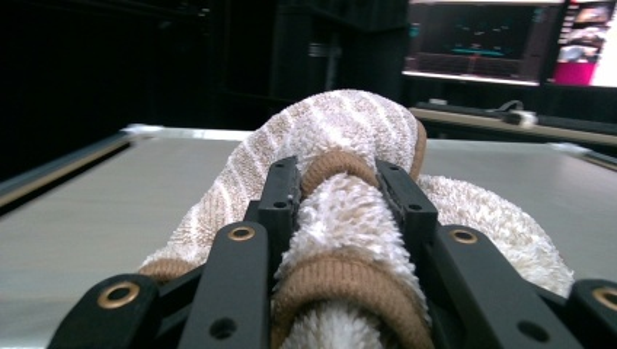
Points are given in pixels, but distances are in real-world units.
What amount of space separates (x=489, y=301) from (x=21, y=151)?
1329mm

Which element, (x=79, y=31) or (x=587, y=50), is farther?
(x=587, y=50)

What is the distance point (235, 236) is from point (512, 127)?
1.292 m

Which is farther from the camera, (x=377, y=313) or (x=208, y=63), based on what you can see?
(x=208, y=63)

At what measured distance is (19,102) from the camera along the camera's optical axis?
3.153 feet

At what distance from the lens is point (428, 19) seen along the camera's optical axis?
141.3cm

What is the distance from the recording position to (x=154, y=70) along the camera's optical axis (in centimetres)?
131.0

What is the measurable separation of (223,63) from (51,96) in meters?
0.688

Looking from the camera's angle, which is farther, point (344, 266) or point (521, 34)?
point (521, 34)

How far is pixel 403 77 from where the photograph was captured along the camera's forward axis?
1520 mm

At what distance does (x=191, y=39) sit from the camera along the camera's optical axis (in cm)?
138.0

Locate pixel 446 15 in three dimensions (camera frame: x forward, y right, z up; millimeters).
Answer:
(1388, 611, 704)

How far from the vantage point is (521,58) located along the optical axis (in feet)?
4.401

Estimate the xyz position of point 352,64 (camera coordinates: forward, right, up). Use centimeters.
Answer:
(196.3, 28.0, 68.3)

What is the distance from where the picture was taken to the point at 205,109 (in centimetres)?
152.7

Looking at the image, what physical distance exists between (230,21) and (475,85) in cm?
116.5

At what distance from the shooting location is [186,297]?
70 mm

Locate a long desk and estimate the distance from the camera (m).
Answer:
(511, 131), 1.094 m
